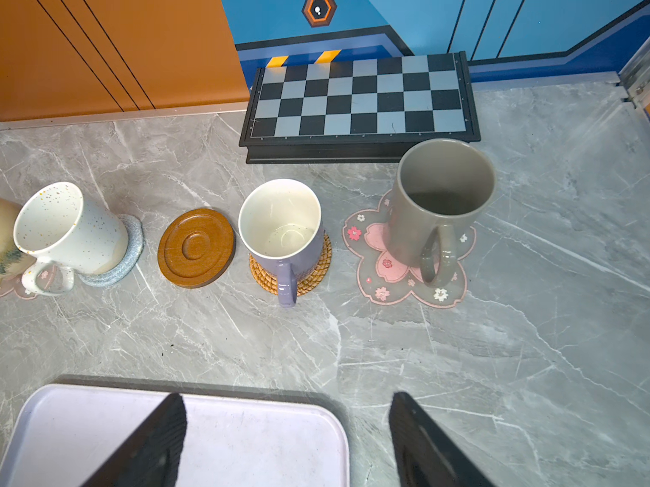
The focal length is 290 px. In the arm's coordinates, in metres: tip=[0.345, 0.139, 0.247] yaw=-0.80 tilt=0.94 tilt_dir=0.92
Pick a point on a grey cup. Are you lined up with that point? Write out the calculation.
Grey cup: pixel (445, 178)
Spot straight below the gripper: (325, 396)
Error right in the picture ≈ 0.140 m
Error up in the picture ≈ 0.190 m
Picture right, in the arm's axes = (cos(yaw), sin(yaw)) = (cos(-0.80), sin(-0.80)) = (0.697, -0.717)
Picture up, in the arm's axes = (-sin(yaw), cos(yaw)) = (0.717, 0.697)
Move = error right · picture right + error up · picture up = 0.140 · (0.697, -0.717) + 0.190 · (0.717, 0.697) = (0.234, 0.032) m
Goal = tip + move = (0.345, 0.139) + (0.234, 0.032) = (0.579, 0.171) m
Distance to move = √(0.234² + 0.032²) = 0.236 m
Lined up (within 0.02 m)? 0.236 ≥ 0.02, so no
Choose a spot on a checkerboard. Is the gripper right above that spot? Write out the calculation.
Checkerboard: pixel (394, 100)
Spot straight below the gripper: (325, 396)
Error right in the picture ≈ 0.120 m
Error up in the picture ≈ 0.348 m
Picture right, in the arm's axes = (cos(yaw), sin(yaw)) = (cos(-0.80), sin(-0.80)) = (0.697, -0.717)
Picture up, in the arm's axes = (-sin(yaw), cos(yaw)) = (0.717, 0.697)
Move = error right · picture right + error up · picture up = 0.120 · (0.697, -0.717) + 0.348 · (0.717, 0.697) = (0.333, 0.157) m
Goal = tip + move = (0.345, 0.139) + (0.333, 0.157) = (0.678, 0.296) m
Distance to move = √(0.333² + 0.157²) = 0.368 m
Lined up (within 0.02 m)? 0.368 ≥ 0.02, so no
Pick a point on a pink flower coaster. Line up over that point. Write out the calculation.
Pink flower coaster: pixel (391, 280)
Spot straight below the gripper: (325, 396)
Error right in the picture ≈ 0.083 m
Error up in the picture ≈ 0.114 m
Picture right, in the arm's axes = (cos(yaw), sin(yaw)) = (cos(-0.80), sin(-0.80)) = (0.697, -0.717)
Picture up, in the arm's axes = (-sin(yaw), cos(yaw)) = (0.717, 0.697)
Move = error right · picture right + error up · picture up = 0.083 · (0.697, -0.717) + 0.114 · (0.717, 0.697) = (0.140, 0.020) m
Goal = tip + move = (0.345, 0.139) + (0.140, 0.020) = (0.485, 0.159) m
Distance to move = √(0.140² + 0.020²) = 0.141 m
Lined up before moving (within 0.02 m)? 0.141 ≥ 0.02, so no
